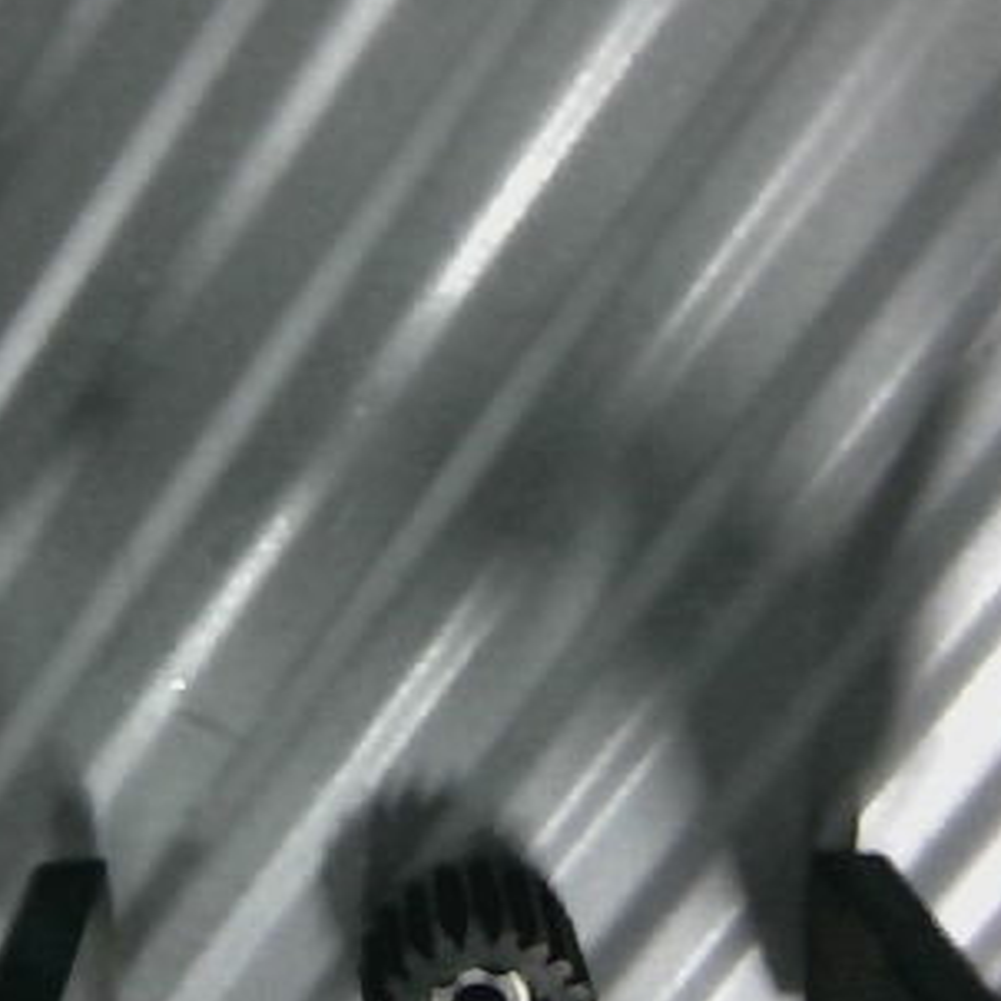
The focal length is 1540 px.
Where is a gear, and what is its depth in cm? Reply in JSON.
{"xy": [478, 986], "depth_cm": 14.5}
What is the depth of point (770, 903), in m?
0.150
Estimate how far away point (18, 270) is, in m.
0.140
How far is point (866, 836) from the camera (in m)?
0.148
